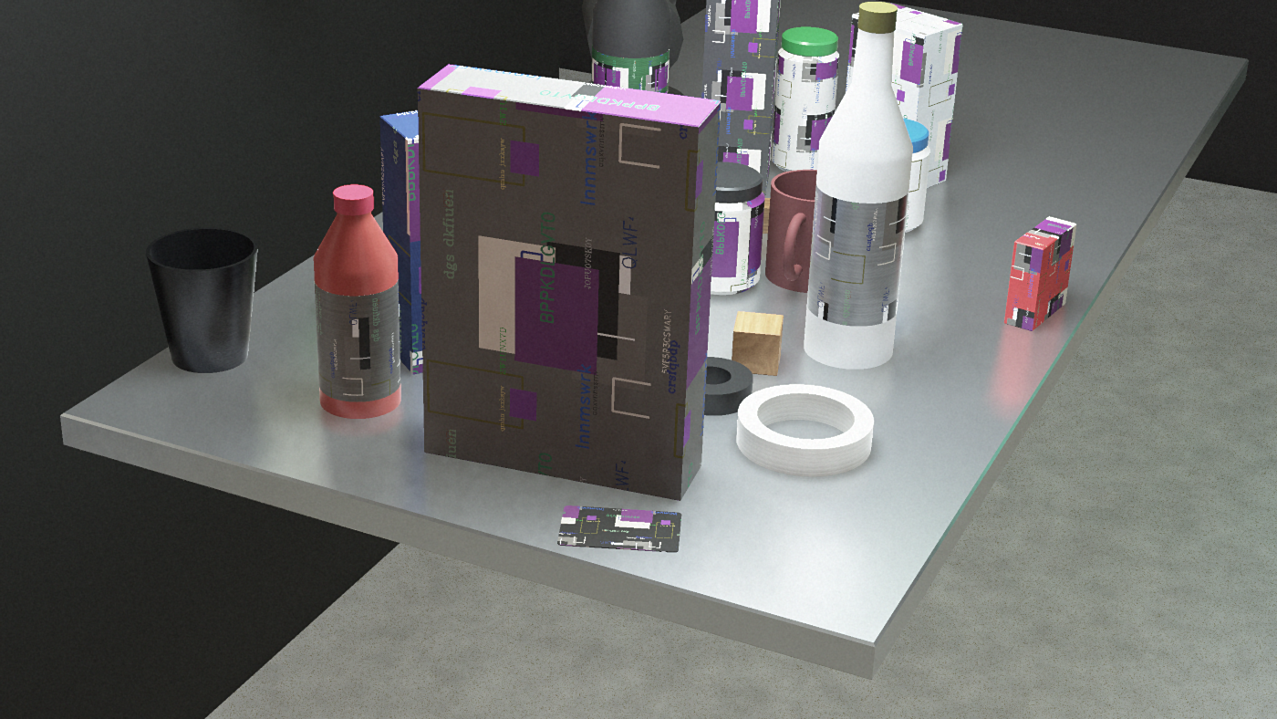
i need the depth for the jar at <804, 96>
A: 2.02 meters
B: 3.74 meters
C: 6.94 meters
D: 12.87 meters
A
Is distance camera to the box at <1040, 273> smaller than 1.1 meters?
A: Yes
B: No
B
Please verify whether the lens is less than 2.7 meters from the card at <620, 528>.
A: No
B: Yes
B
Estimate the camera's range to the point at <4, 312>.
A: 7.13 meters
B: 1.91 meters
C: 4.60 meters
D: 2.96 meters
B
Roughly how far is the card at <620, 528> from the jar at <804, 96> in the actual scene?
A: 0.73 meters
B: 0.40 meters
A
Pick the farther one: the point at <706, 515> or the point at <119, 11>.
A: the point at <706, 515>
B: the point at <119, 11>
B
